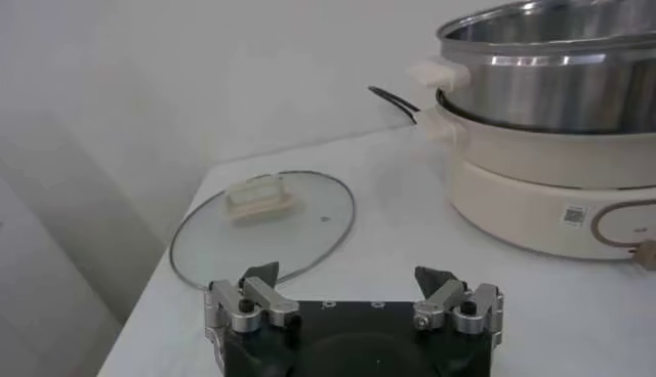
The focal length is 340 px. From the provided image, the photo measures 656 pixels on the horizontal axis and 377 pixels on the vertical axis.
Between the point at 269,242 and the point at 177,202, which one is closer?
the point at 269,242

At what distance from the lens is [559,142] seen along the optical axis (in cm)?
28.2

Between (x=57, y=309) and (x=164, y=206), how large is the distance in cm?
26.8

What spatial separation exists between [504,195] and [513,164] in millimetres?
38

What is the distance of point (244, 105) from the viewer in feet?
2.183

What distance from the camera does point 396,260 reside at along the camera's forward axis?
0.391m

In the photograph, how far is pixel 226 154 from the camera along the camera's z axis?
71.5 cm

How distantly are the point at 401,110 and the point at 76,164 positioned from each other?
0.686 m

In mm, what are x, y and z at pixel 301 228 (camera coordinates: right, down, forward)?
(-39, 54, 467)

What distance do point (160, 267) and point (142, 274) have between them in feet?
1.608

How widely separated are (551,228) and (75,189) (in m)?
0.875

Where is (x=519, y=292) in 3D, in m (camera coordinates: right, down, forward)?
(0.184, 0.099, 0.325)

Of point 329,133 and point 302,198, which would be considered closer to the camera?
point 302,198

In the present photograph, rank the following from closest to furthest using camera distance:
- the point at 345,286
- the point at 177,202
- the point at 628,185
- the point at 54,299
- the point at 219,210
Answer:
the point at 628,185
the point at 345,286
the point at 219,210
the point at 54,299
the point at 177,202

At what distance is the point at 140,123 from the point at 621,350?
30.48 inches

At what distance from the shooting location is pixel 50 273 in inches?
24.11

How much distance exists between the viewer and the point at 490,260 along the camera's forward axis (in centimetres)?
36.4

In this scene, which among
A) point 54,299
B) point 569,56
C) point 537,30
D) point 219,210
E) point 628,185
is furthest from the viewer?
point 54,299

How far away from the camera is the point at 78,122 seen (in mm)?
658

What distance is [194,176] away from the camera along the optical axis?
0.736 metres

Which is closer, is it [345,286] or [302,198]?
[345,286]

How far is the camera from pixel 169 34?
59.2cm

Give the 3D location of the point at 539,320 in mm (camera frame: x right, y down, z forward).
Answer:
(187, 116, 297)
